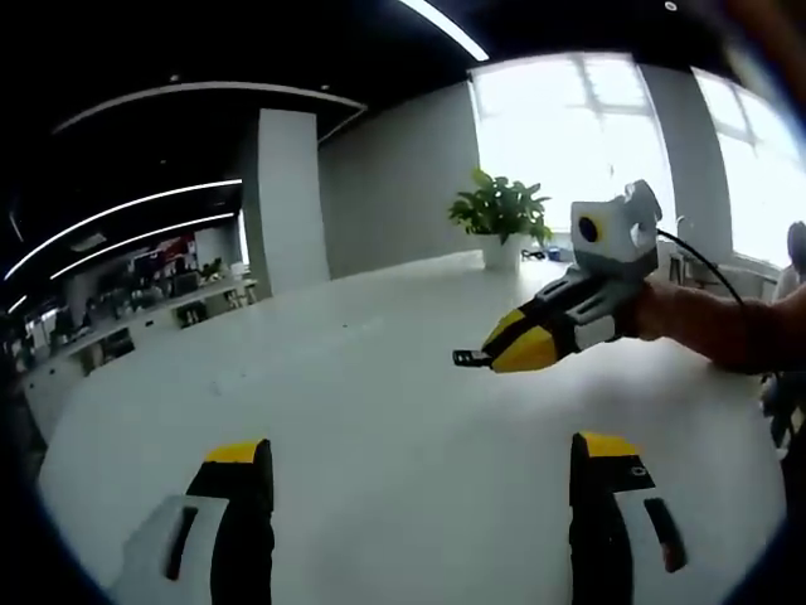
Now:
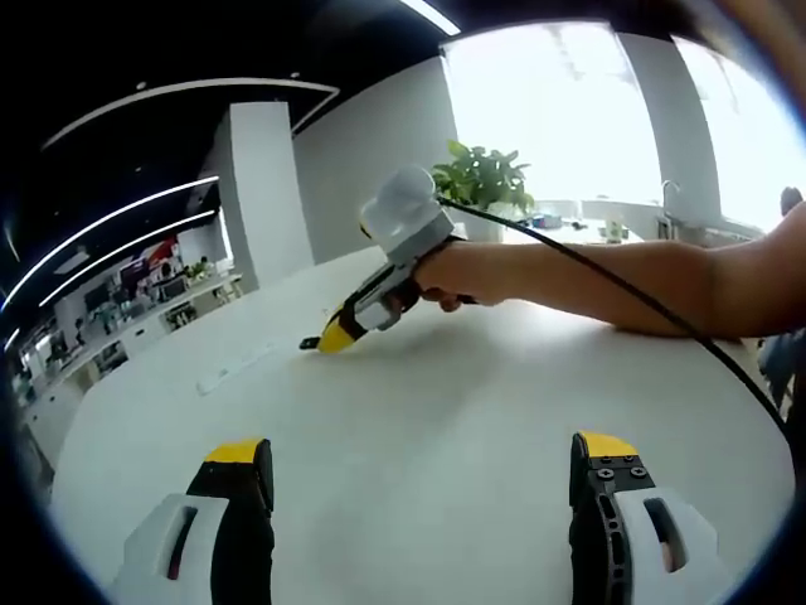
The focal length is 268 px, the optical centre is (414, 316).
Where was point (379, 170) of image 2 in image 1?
[401, 191]
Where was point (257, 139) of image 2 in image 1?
[283, 147]
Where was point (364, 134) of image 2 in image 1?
[388, 153]
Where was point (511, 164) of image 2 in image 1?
[533, 196]
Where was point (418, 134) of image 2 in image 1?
[442, 158]
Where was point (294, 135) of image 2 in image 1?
[319, 147]
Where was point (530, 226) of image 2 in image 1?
[546, 258]
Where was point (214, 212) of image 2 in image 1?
[234, 215]
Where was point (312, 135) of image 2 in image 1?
[338, 149]
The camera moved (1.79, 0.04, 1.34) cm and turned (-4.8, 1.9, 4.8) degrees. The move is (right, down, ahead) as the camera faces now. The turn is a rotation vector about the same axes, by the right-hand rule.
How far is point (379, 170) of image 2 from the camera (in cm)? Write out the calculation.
Match in image 1: (401, 191)
Lens distortion: too large to triangulate
Depth ≈ 243.8 cm
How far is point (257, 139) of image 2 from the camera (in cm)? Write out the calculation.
Match in image 1: (283, 147)
Lens distortion: too large to triangulate
Depth ≈ 180.6 cm
